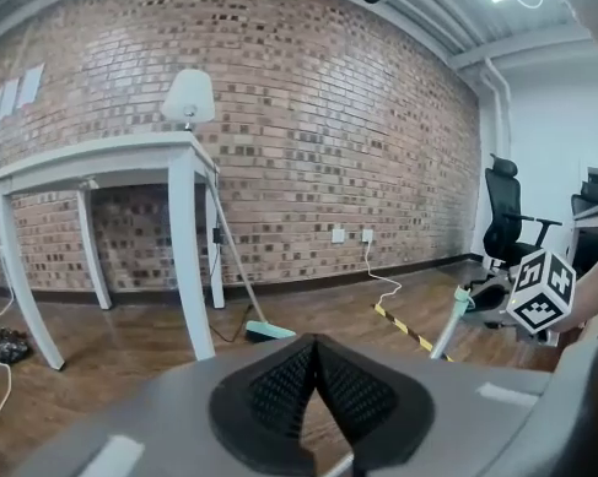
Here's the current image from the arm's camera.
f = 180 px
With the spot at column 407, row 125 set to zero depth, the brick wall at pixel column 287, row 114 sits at -27.2cm.
